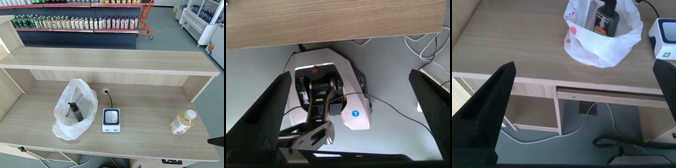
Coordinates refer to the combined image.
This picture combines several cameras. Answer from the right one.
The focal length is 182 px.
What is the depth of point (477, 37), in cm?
55.1
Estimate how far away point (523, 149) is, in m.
1.012
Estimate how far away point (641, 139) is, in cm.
103.4
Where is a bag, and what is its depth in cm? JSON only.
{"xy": [602, 49], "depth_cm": 43.6}
